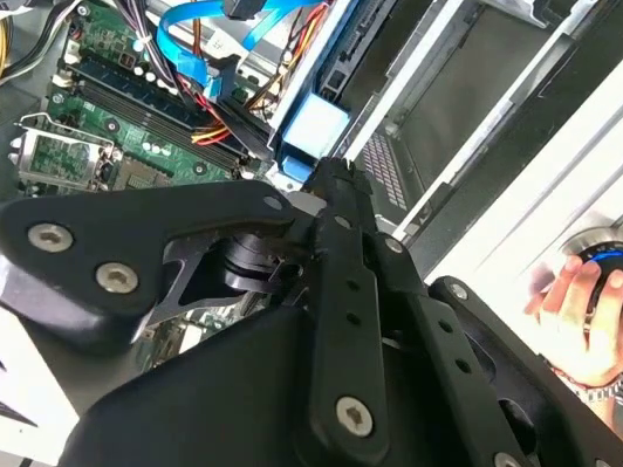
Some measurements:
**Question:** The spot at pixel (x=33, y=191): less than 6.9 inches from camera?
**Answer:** no

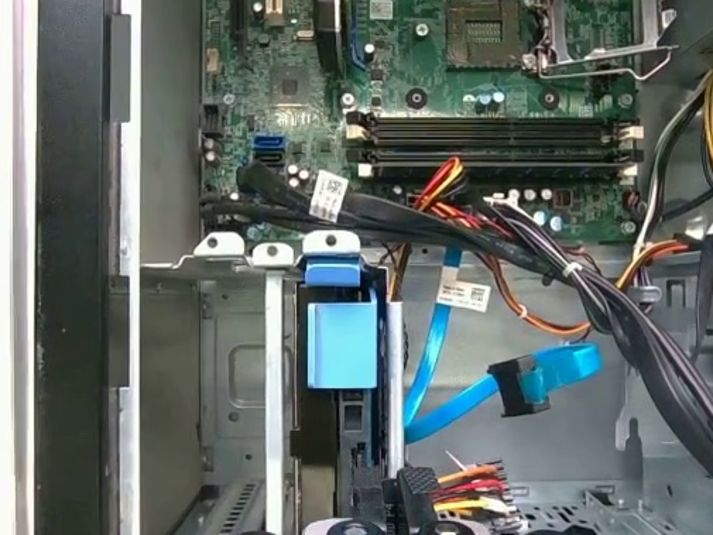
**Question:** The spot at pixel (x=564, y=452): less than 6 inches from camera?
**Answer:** no

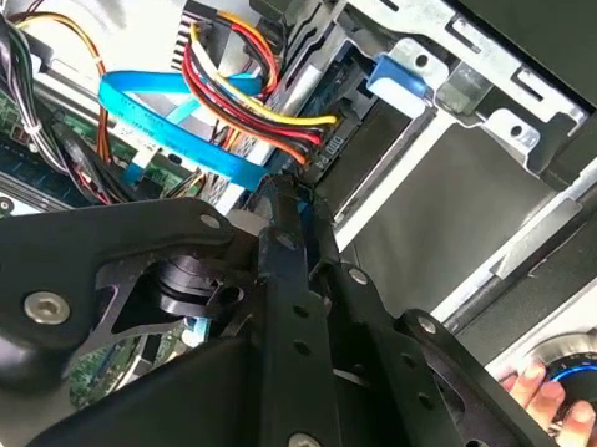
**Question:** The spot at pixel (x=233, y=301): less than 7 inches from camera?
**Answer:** yes

